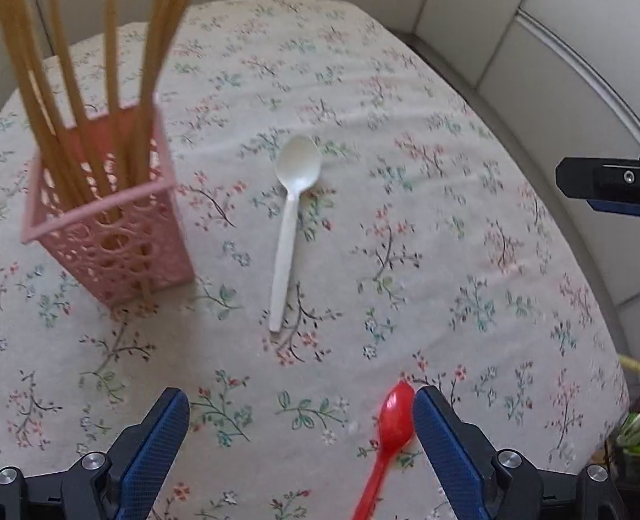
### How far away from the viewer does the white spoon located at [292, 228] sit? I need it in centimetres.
approx. 23.4 centimetres

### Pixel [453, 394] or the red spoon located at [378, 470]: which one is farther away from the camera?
pixel [453, 394]

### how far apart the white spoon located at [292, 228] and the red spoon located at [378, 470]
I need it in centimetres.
approx. 17.0 centimetres

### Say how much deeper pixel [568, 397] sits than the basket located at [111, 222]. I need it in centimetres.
approx. 9.1 centimetres

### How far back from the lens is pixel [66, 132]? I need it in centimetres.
approx. 13.6 centimetres

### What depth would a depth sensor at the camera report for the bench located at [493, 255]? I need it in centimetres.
approx. 27.3 centimetres

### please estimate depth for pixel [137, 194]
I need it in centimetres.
approx. 12.4 centimetres

